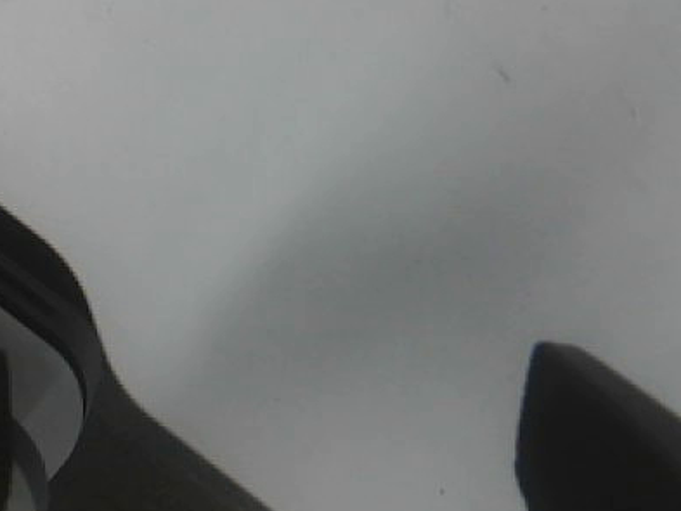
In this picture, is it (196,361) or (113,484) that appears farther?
(113,484)

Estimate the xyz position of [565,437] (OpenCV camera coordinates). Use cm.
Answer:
(2.7, 2.2, 11.1)

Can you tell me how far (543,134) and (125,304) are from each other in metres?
0.149

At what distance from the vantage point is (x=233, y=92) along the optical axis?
0.903 feet

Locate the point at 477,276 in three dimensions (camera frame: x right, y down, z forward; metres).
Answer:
(0.045, 0.007, 0.296)

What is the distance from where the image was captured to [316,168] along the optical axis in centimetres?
28.3

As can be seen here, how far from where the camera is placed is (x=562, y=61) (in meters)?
0.290

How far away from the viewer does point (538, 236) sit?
0.976 feet

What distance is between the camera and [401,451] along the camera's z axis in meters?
0.301

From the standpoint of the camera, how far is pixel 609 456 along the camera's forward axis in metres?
0.101

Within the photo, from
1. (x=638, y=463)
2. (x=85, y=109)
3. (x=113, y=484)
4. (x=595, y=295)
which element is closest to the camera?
(x=638, y=463)

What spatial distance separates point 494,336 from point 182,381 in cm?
10.5

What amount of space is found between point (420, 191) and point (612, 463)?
0.194 meters

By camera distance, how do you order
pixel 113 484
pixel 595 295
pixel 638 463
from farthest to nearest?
pixel 113 484 > pixel 595 295 > pixel 638 463

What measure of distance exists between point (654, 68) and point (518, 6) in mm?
50

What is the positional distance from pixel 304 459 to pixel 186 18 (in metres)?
0.151

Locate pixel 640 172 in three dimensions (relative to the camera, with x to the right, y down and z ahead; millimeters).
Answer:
(100, -28, 300)

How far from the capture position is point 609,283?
11.95 inches

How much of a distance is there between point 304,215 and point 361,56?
5.5cm

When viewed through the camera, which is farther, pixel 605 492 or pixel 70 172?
pixel 70 172

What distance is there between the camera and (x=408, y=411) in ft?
0.981

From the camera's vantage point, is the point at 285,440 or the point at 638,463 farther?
the point at 285,440

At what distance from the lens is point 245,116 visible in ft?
0.909
